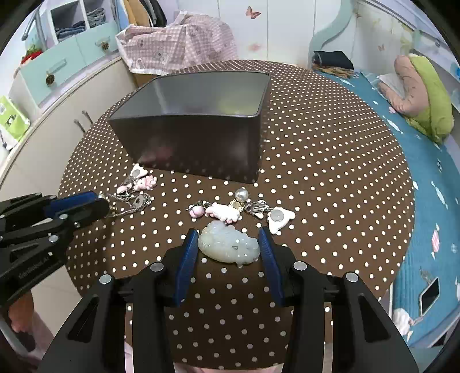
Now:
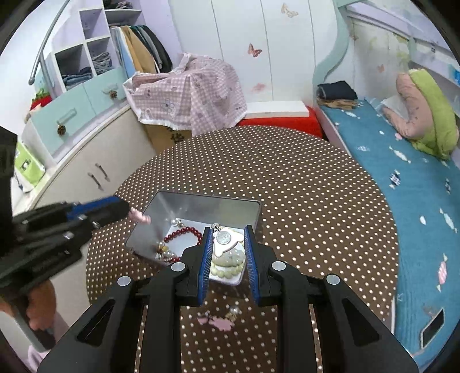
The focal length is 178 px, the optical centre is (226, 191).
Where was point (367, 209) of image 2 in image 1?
[371, 127]
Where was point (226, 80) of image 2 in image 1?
[221, 36]
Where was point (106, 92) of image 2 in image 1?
[98, 44]
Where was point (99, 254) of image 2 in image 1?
[76, 170]
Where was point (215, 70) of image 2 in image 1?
[211, 26]
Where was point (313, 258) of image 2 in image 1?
[326, 151]
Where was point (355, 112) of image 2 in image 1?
[350, 81]
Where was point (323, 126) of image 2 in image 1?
hidden
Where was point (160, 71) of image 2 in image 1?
[154, 26]
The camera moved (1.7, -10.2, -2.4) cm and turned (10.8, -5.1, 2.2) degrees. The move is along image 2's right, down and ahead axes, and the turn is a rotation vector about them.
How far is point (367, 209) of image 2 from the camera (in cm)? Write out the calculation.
Same point in image 1: (371, 127)
Lens distortion: too large to triangulate
Estimated depth ≈ 21.5 cm
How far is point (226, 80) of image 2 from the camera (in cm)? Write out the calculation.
Same point in image 1: (221, 36)
Lens distortion: too large to triangulate
Estimated depth ≈ 111.9 cm
